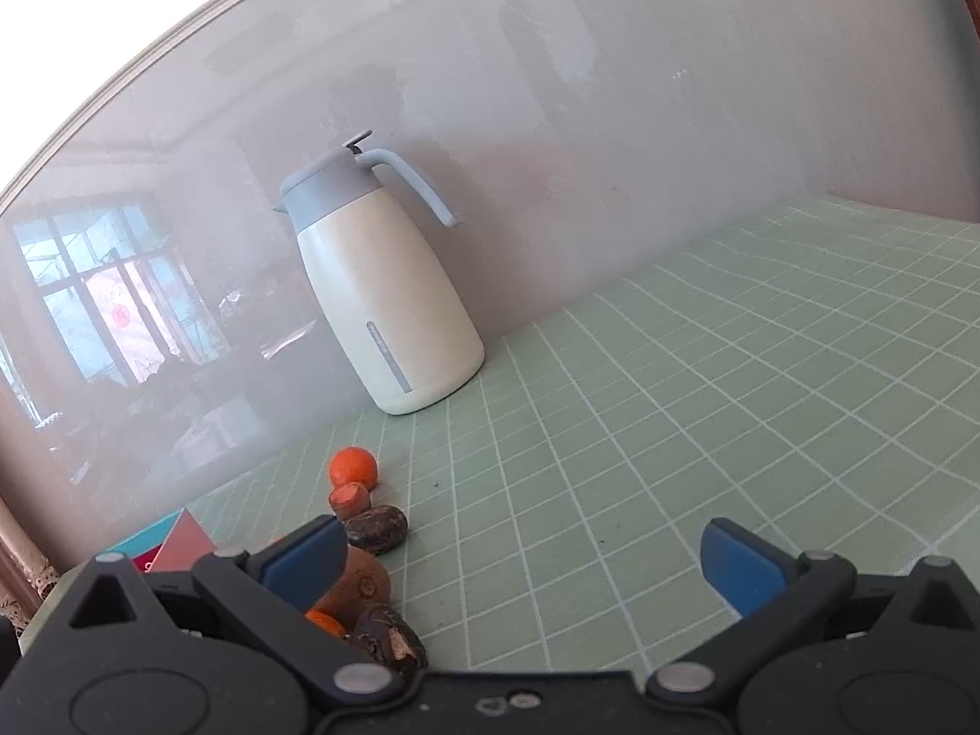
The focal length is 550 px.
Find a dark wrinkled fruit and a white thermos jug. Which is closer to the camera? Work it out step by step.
Dark wrinkled fruit: pixel (377, 531), depth ≈ 31.7 cm
White thermos jug: pixel (390, 302), depth ≈ 48.6 cm
Comparison: 31.7 < 48.6
Closer to the camera: dark wrinkled fruit
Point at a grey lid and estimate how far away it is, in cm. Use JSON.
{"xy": [332, 180], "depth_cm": 45.2}
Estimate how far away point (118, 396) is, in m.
0.598
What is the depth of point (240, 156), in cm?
52.7
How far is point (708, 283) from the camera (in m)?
0.482
